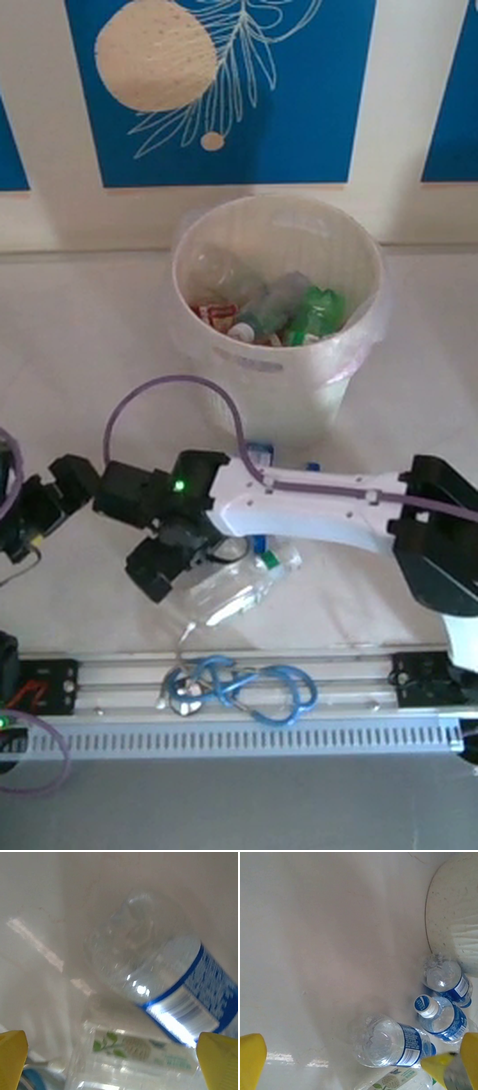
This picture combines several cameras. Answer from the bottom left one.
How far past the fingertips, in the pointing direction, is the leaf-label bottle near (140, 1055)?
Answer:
1.0 in.
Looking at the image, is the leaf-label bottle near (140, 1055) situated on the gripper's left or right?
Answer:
Right.
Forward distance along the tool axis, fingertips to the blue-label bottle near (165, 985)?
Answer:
0.6 in.
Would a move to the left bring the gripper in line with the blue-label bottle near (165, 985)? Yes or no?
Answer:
No.
